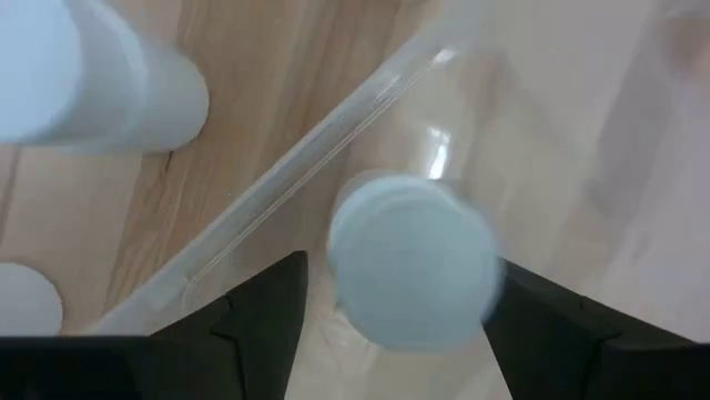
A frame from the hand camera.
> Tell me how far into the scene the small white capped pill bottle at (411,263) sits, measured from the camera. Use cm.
About 7.3 cm from the camera.
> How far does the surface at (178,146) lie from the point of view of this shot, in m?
Roughly 0.135 m.
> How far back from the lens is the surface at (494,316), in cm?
8.8 cm.
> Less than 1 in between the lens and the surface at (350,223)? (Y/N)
N.
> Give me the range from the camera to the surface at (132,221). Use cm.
The camera is 14.4 cm from the surface at (132,221).
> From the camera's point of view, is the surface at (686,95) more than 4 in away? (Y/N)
Y.
